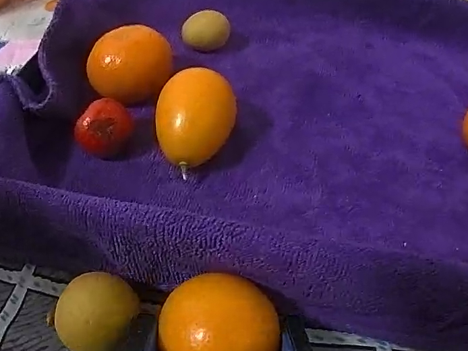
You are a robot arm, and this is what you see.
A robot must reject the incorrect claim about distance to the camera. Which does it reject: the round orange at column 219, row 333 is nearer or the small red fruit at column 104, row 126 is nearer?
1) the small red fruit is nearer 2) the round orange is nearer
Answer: 1)
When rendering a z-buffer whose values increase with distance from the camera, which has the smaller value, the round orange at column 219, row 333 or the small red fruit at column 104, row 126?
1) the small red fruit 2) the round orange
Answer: 2)
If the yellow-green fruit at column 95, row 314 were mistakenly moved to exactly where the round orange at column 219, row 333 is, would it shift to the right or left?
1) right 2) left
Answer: 1)
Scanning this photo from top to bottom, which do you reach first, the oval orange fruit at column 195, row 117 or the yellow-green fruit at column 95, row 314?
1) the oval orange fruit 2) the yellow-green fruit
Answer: 1)
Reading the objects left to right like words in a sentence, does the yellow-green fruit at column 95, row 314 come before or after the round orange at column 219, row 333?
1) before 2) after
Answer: 1)
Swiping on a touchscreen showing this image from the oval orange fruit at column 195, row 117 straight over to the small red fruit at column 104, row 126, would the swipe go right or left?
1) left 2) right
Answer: 1)
